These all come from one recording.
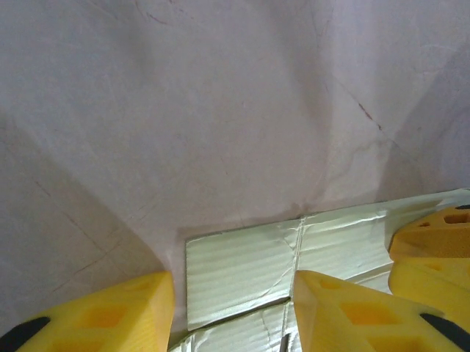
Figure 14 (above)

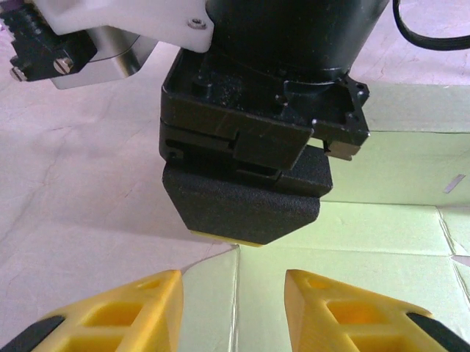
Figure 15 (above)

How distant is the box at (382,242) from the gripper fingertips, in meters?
0.146 m
